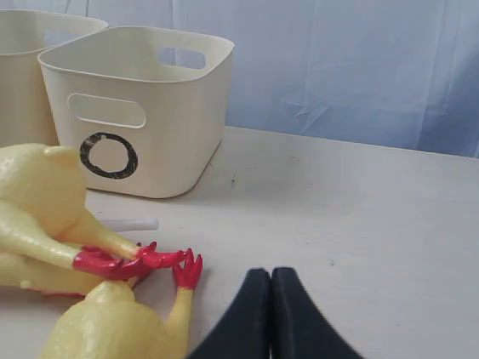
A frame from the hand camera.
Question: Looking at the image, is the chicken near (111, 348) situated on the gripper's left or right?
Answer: Going by the photo, left.

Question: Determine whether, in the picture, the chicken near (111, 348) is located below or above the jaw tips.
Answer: The chicken near (111, 348) appears below the jaw tips in the picture.

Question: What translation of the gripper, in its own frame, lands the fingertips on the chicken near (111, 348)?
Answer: It's 8.6 centimeters to the left, 9.1 centimeters down and 8.5 centimeters forward in the gripper's frame.

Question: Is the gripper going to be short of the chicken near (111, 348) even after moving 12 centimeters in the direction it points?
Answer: No

